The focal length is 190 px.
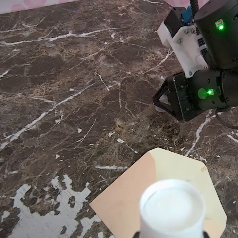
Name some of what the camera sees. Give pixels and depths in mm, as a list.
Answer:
- smooth white tube (172, 210): 61 mm

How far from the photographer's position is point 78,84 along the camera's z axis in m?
0.414

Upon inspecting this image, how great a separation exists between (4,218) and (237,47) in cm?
32.4

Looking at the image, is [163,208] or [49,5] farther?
[49,5]

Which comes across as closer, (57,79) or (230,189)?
(230,189)

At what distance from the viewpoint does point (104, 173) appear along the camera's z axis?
12.07 inches

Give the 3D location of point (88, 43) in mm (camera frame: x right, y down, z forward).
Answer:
(-62, -161, 493)

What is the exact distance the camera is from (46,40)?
48.7cm

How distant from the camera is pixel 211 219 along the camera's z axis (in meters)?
0.258

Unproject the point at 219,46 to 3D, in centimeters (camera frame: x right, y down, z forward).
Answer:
(10.4, -7.1, 18.6)

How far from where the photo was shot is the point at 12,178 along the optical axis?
300mm

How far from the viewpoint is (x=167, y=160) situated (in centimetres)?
30.8

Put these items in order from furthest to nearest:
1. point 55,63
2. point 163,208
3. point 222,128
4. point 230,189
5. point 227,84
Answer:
point 55,63 → point 222,128 → point 230,189 → point 227,84 → point 163,208

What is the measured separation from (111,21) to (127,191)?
44.3 centimetres

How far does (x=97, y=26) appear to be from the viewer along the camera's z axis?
540 mm

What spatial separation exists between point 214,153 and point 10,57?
42.5 centimetres

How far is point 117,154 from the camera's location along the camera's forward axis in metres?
0.325

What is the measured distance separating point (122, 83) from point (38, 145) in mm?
189
